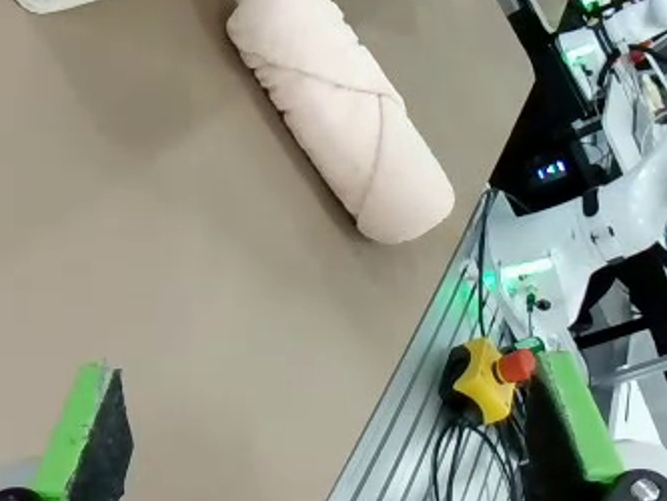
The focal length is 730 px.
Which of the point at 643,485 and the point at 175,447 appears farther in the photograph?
the point at 175,447

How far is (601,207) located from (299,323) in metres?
0.673

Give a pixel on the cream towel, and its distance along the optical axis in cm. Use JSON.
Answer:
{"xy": [339, 95], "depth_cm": 47.8}

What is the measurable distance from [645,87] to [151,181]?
268.1 cm

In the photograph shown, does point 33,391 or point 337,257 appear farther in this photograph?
point 337,257

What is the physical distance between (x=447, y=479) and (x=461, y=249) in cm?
34.3

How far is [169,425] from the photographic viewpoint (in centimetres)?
35.1

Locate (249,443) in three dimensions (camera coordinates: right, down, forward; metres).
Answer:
(-0.045, 0.107, 0.389)

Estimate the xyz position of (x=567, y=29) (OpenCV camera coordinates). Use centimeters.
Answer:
(70.9, -65.2, 203.4)

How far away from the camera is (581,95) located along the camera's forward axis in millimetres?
1911

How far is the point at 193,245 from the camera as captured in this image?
0.405 meters

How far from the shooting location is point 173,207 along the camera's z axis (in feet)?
1.312

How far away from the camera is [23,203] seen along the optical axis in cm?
32.2

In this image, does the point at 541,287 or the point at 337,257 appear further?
the point at 541,287

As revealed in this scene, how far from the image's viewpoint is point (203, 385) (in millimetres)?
377

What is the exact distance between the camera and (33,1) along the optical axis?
35.1 centimetres

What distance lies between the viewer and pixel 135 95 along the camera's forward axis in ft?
1.318

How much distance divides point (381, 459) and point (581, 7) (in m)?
1.931
